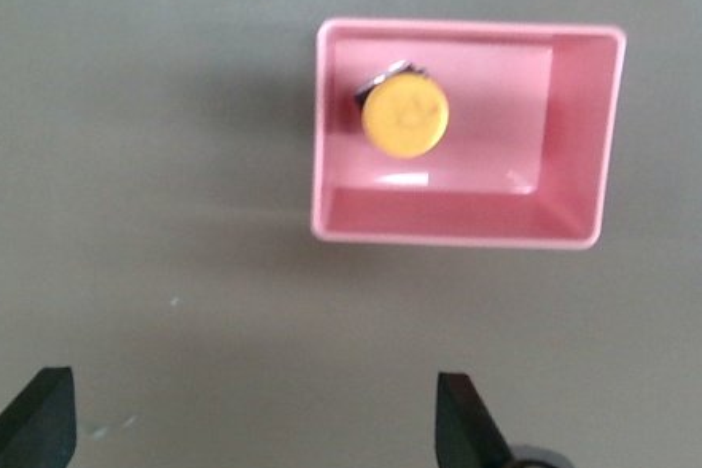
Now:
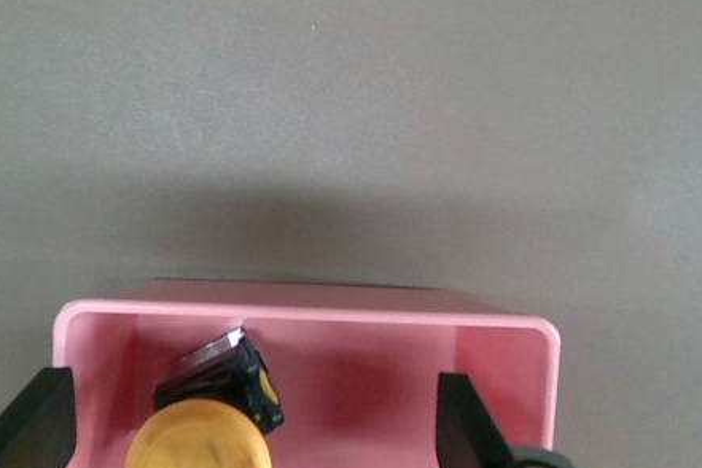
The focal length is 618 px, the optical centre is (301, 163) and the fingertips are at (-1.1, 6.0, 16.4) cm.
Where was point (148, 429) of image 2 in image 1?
[376, 90]
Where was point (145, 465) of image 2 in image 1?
[377, 109]
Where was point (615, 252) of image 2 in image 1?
[670, 10]
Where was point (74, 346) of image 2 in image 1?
[326, 50]
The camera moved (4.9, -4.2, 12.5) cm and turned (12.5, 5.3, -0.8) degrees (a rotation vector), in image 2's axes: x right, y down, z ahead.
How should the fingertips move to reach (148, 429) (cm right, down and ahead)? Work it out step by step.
Same point in image 1: (376, 90)
Lens distortion: small
Without the rotation = (376, 90) rotated by (-12.5, -5.3, 0.8) degrees = (318, 226)
Shift in y = 226 - 429 = -203 px
Pixels from centre = 226 - 163 = 63 px
Depth = (focal length * move down - pixels from centre * move ahead) / shift = (618 * (-4.2) - 63 * 12.5) / (-203) = (-2595.6 - 787.5) / (-203) = -3383.1 / (-203) = 16.7 cm
Right of the camera = (x - centre x) * depth / focal length = (148 - 301) * 16.7 / 618 = -4.1 cm
Down from the camera = (y - centre y) * depth / focal length = (429 - 163) * 16.7 / 618 = 7.2 cm
From the fingertips = (right, down, depth) - fingertips = (-4.1, 7.2, 16.7) - (-1.1, 6.0, 16.4) = (-3.0, 1.2, 0.3) cm
If I closed now, would that point be between the fingertips? maybe
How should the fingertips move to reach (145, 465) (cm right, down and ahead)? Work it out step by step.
Same point in image 1: (377, 109)
Lens distortion: small
Without the rotation = (377, 109) rotated by (-12.5, -5.3, 0.8) degrees = (319, 245)
Shift in y = 245 - 465 = -220 px
Pixels from centre = 245 - 163 = 82 px
Depth = (focal length * move down - pixels from centre * move ahead) / shift = (618 * (-4.2) - 82 * 12.5) / (-220) = (-2595.6 - 1025) / (-220) = -3620.6 / (-220) = 16.5 cm
Right of the camera = (x - centre x) * depth / focal length = (145 - 301) * 16.5 / 618 = -4.2 cm
Down from the camera = (y - centre y) * depth / focal length = (465 - 163) * 16.5 / 618 = 8.1 cm
From the fingertips = (right, down, depth) - fingertips = (-4.2, 8.1, 16.5) - (-1.1, 6.0, 16.4) = (-3.1, 2.1, 0.1) cm
If I closed now, would that point be between the fingertips? no
